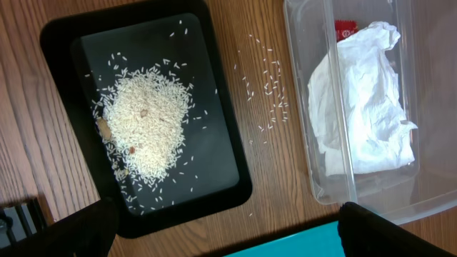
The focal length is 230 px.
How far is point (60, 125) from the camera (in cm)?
29.7
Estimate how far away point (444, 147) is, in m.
0.398
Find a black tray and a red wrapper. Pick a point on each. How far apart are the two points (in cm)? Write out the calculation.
Black tray: at (131, 28), depth ≈ 29.1 cm
Red wrapper: at (346, 28), depth ≈ 29.1 cm
Gap across the image ≈ 27.3 cm
Depth gap = 29.1 - 29.1 = 0.0 cm
Distance = sqrt(gap across the image^2 + depth gap^2) = sqrt(27.3^2 + 0.0^2) = 27.3 cm
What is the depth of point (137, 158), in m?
0.315
